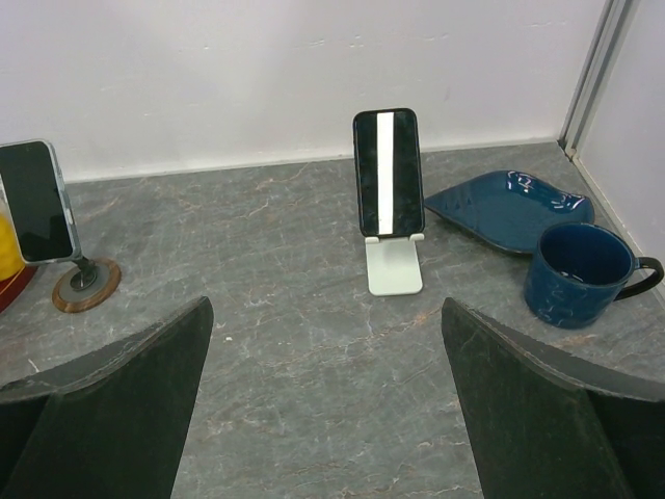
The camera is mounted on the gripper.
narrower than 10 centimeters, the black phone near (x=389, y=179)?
yes

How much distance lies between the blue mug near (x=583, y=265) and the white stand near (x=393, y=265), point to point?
21.7 centimeters

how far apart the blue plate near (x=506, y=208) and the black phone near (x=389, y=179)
19.8 centimeters

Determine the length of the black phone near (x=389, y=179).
14.6 centimeters

